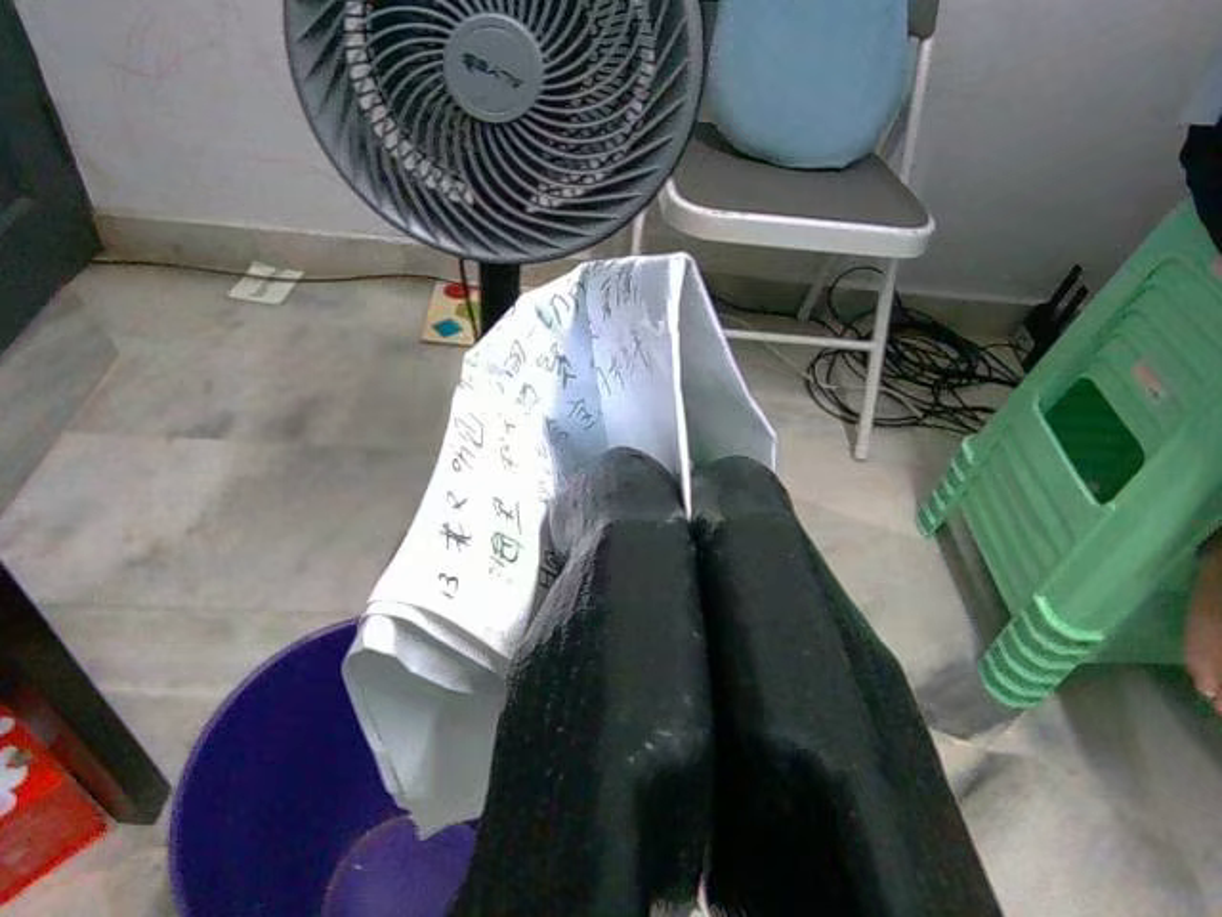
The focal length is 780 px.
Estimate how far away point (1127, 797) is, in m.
0.886
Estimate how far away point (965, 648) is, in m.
1.001
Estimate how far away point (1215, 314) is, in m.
0.736
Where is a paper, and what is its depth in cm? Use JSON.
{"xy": [608, 358], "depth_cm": 11.7}
